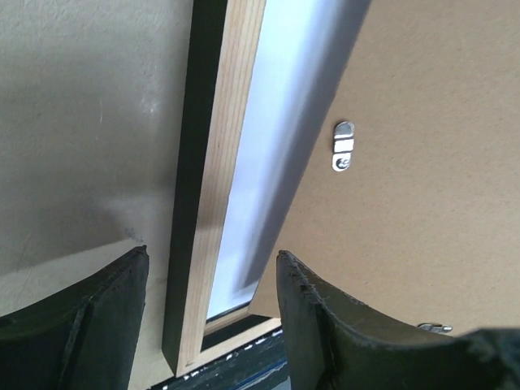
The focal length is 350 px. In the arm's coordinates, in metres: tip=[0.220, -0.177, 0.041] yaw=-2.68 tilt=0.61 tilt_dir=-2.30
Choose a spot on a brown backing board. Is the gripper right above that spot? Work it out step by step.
Brown backing board: at (435, 227)
Going straight down, the gripper lands at: (197, 238)
Offset right in the picture: about 0.122 m
Offset up in the picture: about -0.015 m (measured in the arm's xy plane; from this camera angle, the point appears above the landing spot)
Picture right, in the arm's axes = (cos(yaw), sin(yaw)) = (cos(-2.68), sin(-2.68)) = (-0.895, -0.445)
Picture up, in the arm's axes = (-sin(yaw), cos(yaw)) = (0.445, -0.895)
Move = offset right * picture right + offset up * picture up = 0.122 * (-0.895, -0.445) + (-0.015) * (0.445, -0.895) = (-0.116, -0.041) m
Goal = tip + move = (0.220, -0.177) + (-0.116, -0.041) = (0.104, -0.218) m
Distance to move = sqrt((-0.116)^2 + (-0.041)^2) = 0.123 m
Lined up (within 0.02 m)? 0.123 >= 0.02, so no
